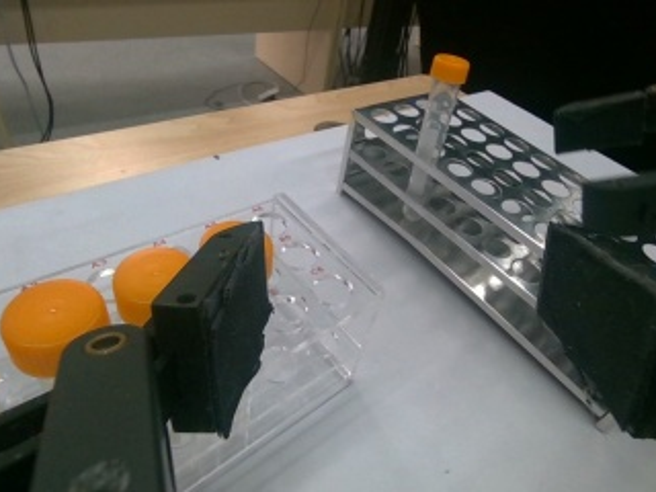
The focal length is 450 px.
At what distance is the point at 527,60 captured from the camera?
1.14 meters

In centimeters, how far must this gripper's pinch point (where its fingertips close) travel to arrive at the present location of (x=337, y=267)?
8.9

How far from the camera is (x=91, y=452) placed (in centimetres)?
5.0

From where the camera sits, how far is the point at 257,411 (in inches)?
7.88

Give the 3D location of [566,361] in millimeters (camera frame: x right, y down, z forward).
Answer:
(137, 66, 245)

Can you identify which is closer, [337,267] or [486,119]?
[337,267]

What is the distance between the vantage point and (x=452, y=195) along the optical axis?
28.9 centimetres

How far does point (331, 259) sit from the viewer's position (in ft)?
0.66

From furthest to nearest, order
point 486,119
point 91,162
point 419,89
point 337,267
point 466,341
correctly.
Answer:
point 419,89, point 91,162, point 486,119, point 466,341, point 337,267

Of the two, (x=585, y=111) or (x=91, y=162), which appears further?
(x=91, y=162)

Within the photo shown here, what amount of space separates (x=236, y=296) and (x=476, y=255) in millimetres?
213

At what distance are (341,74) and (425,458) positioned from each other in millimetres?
1820

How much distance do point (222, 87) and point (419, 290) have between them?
1.93 meters

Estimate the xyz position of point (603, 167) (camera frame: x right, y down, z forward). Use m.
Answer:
(0.307, -0.088, 0.471)

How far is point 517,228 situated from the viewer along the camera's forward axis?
23.7 cm

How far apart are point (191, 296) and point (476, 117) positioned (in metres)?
0.32

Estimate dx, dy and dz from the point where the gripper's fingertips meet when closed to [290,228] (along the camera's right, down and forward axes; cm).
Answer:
(-3.6, -1.5, 10.2)

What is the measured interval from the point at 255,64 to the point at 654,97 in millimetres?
2276

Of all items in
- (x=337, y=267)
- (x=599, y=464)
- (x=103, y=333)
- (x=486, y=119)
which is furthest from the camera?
(x=486, y=119)

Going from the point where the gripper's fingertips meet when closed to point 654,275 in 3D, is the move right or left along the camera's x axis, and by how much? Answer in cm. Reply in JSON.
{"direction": "right", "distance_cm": 3.7}

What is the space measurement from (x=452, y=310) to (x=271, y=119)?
293 millimetres

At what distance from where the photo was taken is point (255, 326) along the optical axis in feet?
0.30

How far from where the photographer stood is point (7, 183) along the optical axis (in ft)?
1.12

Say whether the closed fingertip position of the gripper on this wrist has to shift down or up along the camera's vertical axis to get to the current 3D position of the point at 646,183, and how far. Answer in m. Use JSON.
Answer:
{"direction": "up", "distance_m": 0.028}

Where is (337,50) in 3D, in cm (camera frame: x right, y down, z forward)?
(4.0, -77.3, 174.6)

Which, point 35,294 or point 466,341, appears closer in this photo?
point 35,294

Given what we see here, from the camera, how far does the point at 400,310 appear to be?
28.0cm
